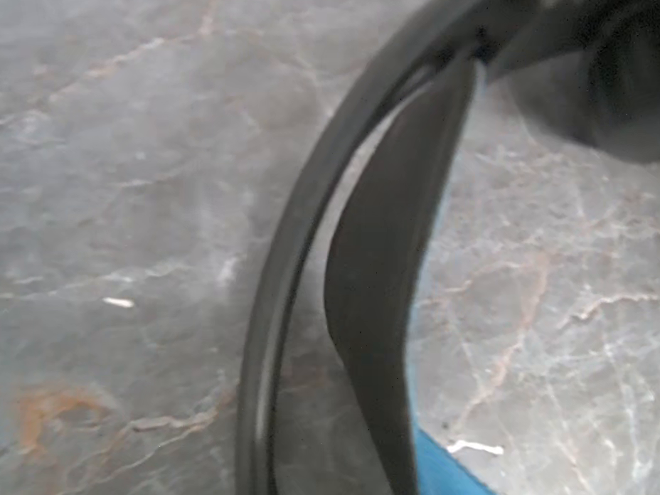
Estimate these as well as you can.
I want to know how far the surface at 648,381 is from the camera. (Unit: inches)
~5.2 inches.
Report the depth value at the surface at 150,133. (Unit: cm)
~11.0 centimeters.
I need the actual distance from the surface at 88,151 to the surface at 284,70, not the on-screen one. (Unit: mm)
~49 millimeters.
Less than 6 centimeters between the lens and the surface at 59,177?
No.
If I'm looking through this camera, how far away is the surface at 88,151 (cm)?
~10.6 centimeters.
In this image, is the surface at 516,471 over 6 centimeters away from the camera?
Yes.
